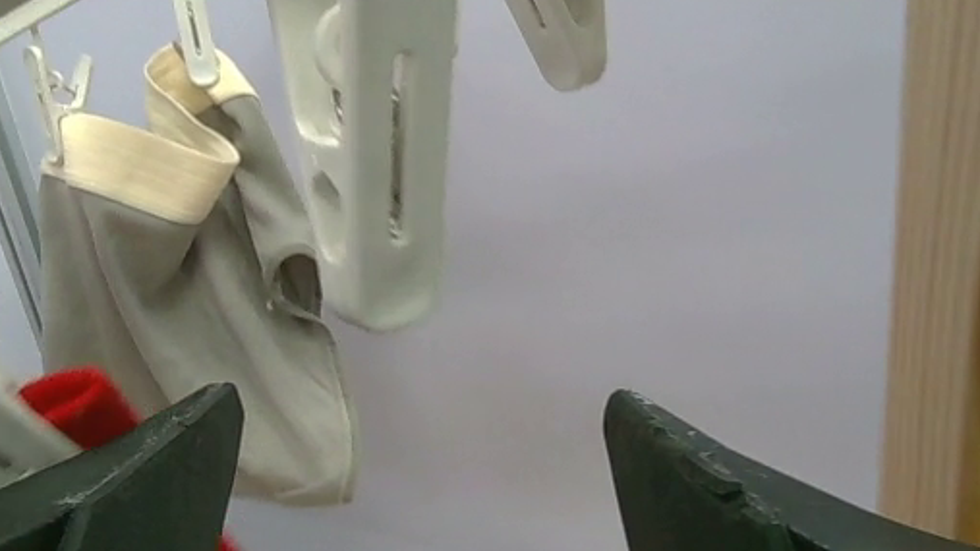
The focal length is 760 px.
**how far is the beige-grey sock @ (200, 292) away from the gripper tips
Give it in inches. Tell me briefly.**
Looks like 9.3 in.

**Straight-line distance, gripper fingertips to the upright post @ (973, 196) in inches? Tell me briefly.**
4.0 in from the fingertips.

